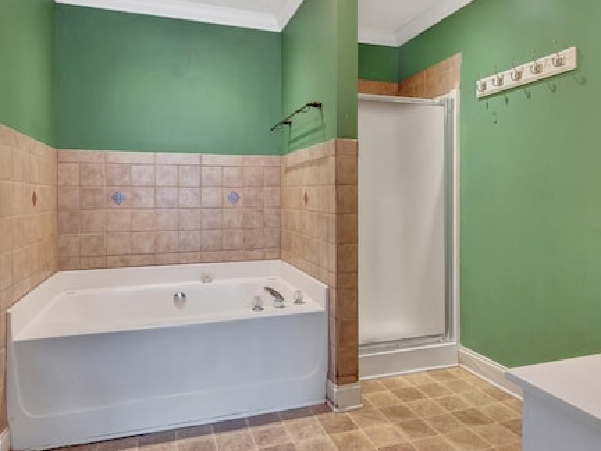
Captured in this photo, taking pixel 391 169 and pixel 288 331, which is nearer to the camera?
pixel 288 331

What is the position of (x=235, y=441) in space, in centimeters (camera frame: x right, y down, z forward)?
(-31, 104, 208)

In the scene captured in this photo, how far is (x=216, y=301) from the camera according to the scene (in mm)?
3150

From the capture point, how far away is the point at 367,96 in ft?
8.78

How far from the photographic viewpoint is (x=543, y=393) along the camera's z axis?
754 mm

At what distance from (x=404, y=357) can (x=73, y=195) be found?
254 cm

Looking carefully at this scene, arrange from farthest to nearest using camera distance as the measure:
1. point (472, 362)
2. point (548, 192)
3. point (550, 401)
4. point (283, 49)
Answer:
point (283, 49), point (472, 362), point (548, 192), point (550, 401)

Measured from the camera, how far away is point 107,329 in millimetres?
2120

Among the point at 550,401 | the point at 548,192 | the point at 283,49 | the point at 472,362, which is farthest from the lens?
the point at 283,49

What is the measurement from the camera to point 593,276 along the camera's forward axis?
1955mm

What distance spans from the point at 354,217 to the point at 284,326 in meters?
0.71

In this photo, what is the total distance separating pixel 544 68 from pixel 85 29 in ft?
9.73

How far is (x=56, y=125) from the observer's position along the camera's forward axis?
9.68 feet

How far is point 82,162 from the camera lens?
9.90ft

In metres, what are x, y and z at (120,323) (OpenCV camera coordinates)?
(-0.92, 0.50, 2.22)

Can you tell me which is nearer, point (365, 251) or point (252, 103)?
point (365, 251)

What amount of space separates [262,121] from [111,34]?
3.99 ft

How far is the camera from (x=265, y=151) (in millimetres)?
3369

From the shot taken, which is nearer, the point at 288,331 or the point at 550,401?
the point at 550,401

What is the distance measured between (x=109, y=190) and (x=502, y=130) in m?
2.69

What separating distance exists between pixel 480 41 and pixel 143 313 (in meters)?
2.94

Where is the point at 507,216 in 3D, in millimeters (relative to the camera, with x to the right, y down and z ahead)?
(1249, -57, 2462)

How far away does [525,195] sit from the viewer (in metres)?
2.32
